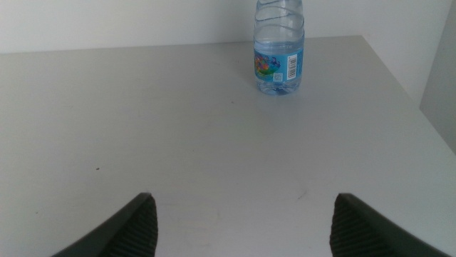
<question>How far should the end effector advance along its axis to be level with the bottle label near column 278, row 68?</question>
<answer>33 centimetres or so.</answer>
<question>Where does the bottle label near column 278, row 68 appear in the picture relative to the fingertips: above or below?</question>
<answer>The bottle label near column 278, row 68 appears above the fingertips in the picture.</answer>
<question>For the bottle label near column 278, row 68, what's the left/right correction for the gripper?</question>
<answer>I'd say 6 centimetres right.</answer>
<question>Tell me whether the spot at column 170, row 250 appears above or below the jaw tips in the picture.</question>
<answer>The spot at column 170, row 250 appears below the jaw tips in the picture.</answer>
